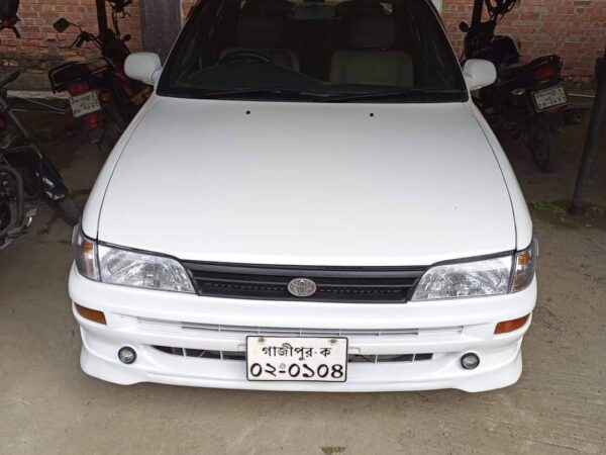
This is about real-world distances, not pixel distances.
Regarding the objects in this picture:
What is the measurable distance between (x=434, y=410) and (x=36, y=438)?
150cm

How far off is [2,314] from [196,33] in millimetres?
1709

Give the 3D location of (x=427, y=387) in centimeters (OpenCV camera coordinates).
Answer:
(43, 56, 210)

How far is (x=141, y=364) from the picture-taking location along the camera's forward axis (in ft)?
6.84

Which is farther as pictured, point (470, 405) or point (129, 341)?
point (470, 405)

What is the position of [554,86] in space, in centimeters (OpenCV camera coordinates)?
(190, -106, 455)

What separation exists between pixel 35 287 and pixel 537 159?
389 centimetres

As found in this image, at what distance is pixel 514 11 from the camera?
6980 millimetres

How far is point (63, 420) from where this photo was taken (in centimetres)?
229

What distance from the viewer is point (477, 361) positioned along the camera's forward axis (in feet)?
6.82

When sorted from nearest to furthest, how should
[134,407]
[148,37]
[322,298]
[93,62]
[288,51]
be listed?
[322,298]
[134,407]
[288,51]
[93,62]
[148,37]

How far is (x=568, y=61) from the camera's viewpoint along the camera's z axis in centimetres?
716

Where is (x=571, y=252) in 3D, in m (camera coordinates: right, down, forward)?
(1.61, 0.15, 3.62)

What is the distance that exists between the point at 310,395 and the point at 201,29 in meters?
1.97

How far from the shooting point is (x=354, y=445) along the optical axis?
7.20ft

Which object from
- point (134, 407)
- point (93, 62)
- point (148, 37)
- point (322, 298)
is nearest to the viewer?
point (322, 298)

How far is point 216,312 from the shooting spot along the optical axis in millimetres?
1899

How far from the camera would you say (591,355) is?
2.70m

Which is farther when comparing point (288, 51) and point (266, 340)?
point (288, 51)

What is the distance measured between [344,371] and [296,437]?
1.39ft

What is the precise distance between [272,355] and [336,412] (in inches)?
21.0

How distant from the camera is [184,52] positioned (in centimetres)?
303

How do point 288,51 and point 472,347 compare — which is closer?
point 472,347
